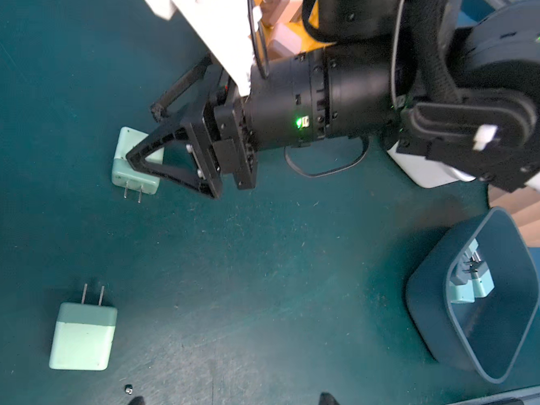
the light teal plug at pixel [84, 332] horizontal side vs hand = left
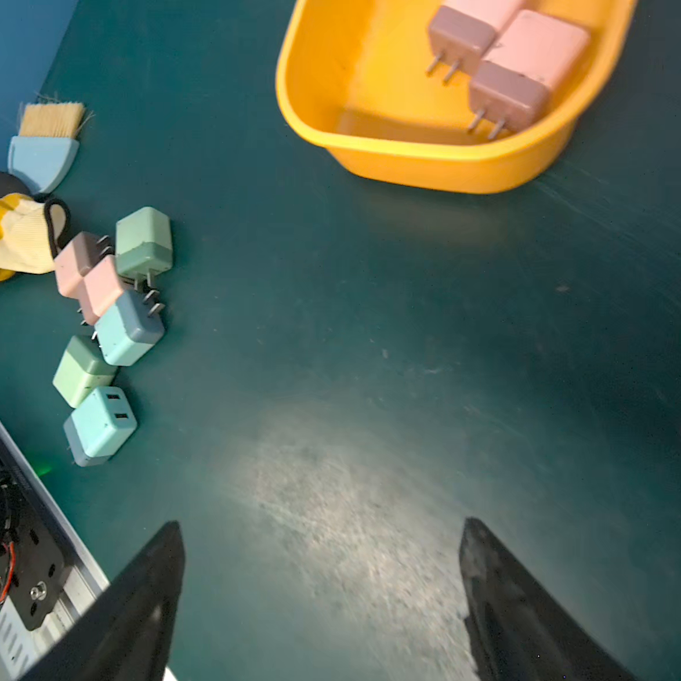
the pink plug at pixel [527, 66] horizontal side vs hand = right
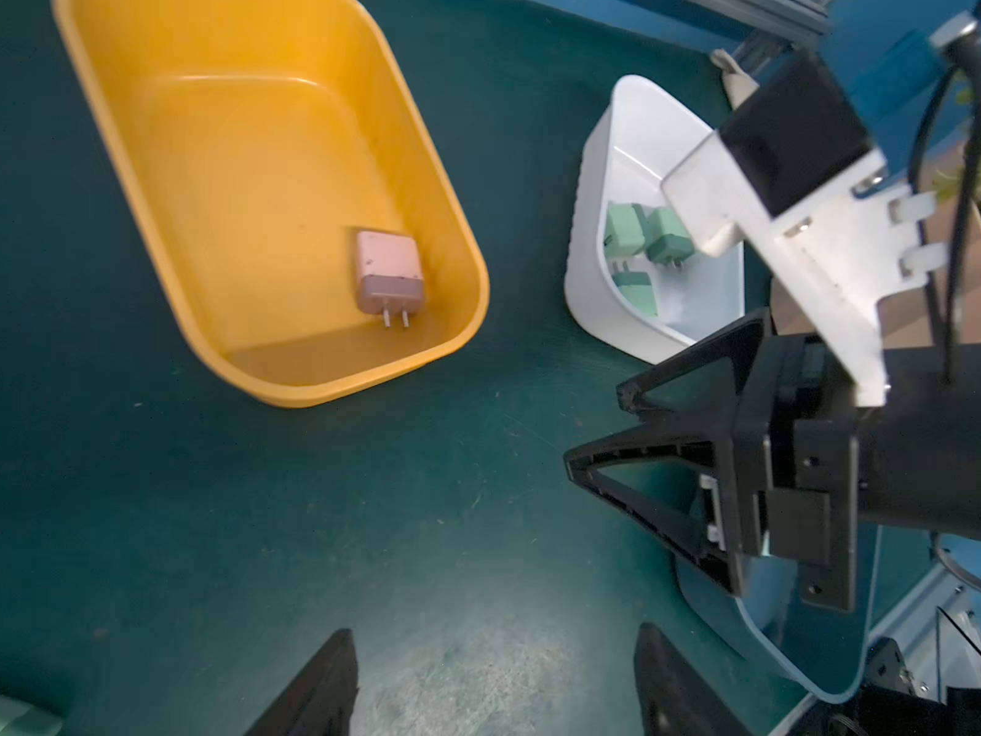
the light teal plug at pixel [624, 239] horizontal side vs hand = right
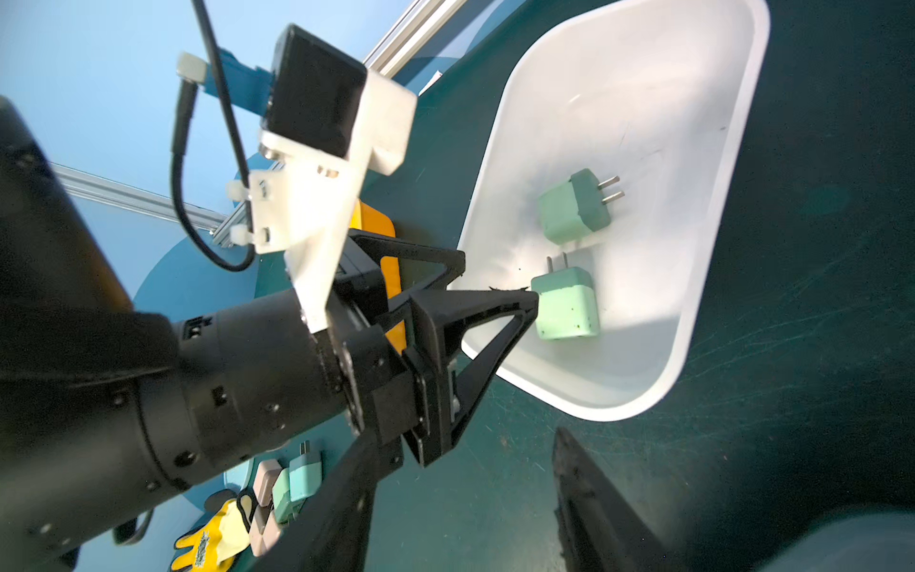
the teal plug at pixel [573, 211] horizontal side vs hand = right
